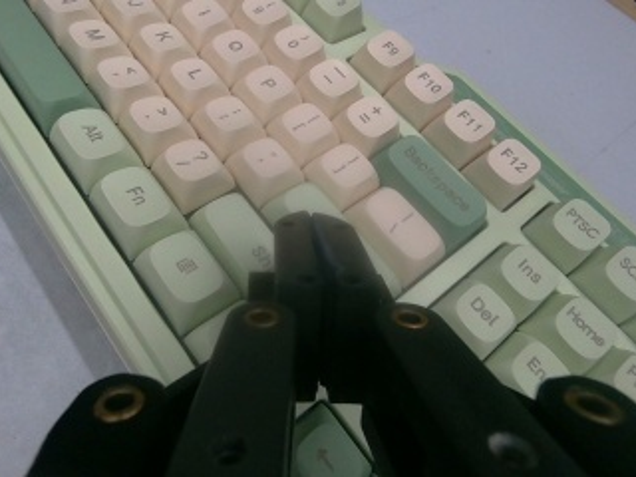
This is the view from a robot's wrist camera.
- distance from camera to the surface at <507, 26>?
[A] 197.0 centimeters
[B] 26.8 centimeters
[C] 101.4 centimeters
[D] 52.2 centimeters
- B
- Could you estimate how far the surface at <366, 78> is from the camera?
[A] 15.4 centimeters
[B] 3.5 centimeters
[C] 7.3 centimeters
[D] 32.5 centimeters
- A
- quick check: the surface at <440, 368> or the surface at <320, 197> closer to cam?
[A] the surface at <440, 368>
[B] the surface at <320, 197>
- A
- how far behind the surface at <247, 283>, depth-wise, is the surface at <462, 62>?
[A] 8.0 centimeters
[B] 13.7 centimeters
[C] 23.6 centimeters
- B
